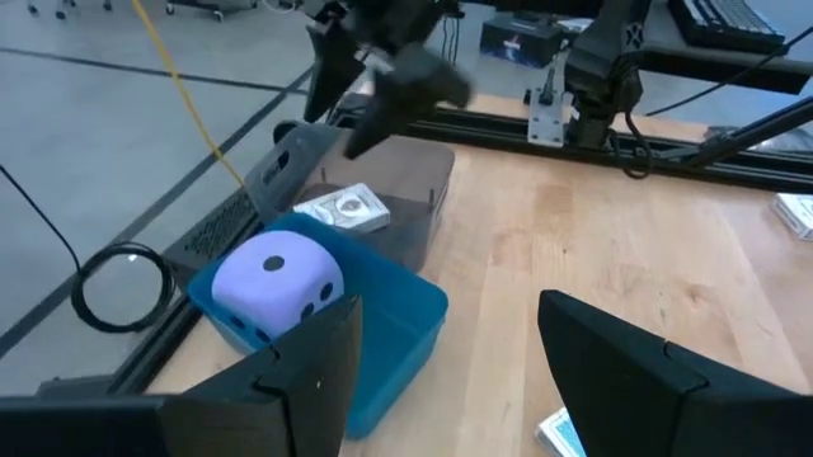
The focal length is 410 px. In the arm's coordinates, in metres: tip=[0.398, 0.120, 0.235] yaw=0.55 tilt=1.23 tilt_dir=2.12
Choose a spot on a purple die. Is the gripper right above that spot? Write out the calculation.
Purple die: at (276, 279)
Going straight down, the gripper lands: below the image
Offset right in the image: about -0.110 m
Offset up in the image: about 0.145 m
Image right, in the arm's axes = (cos(yaw), sin(yaw)) = (cos(0.55), sin(0.55)) = (0.853, 0.523)
Image up, in the arm's axes = (-sin(yaw), cos(yaw)) = (-0.523, 0.853)
Move = offset right * image right + offset up * image up = -0.110 * (0.853, 0.523) + 0.145 * (-0.523, 0.853) = (-0.170, 0.066) m
Target = tip + move = (0.398, 0.120) + (-0.170, 0.066) = (0.228, 0.186) m
Distance to move = sqrt((-0.170)^2 + 0.066^2) = 0.182 m
Lined up (within 0.02 m)? 0.182 >= 0.02, so no
